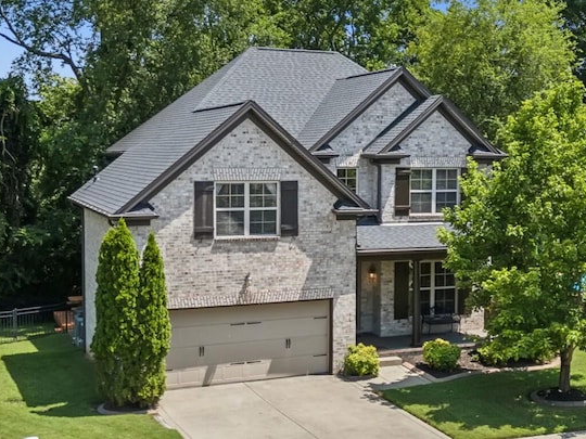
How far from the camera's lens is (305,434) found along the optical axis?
16514 millimetres

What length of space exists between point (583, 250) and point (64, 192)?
20772 millimetres

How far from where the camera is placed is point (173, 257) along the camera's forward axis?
63.6 ft

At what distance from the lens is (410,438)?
1632cm

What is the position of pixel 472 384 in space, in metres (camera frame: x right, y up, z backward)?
(4.49, -4.12, -19.91)

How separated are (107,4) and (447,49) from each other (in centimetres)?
1573

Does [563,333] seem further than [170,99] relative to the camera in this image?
No

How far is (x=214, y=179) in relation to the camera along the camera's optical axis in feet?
64.5

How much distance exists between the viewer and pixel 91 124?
29.5 m

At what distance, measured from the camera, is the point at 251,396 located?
63.0ft

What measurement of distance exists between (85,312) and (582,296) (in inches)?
531

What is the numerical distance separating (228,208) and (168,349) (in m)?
3.89

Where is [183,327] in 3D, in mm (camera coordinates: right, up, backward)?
(-2708, -2695, -19843)

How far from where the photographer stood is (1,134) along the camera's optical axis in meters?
29.1

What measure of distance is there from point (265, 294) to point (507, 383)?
6484 millimetres

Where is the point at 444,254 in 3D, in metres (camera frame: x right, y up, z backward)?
(4.44, -1.02, -23.41)

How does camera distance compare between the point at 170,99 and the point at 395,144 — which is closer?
the point at 395,144

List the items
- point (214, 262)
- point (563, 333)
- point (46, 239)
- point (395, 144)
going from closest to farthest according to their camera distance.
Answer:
point (563, 333)
point (214, 262)
point (395, 144)
point (46, 239)

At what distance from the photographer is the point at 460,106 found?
121 feet

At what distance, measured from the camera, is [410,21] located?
156ft

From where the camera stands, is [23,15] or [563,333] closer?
[563,333]

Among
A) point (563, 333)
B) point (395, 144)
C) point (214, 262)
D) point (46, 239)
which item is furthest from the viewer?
point (46, 239)

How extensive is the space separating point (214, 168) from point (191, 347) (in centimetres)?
449
